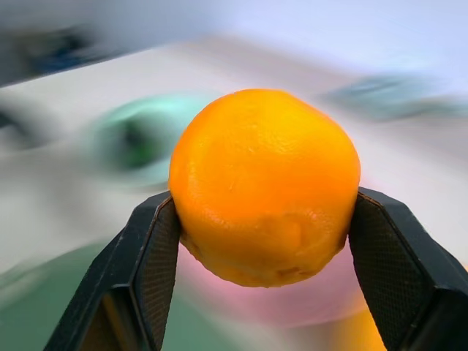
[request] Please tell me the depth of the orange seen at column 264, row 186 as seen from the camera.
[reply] ~7.6 cm
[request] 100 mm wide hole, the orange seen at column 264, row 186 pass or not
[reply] yes
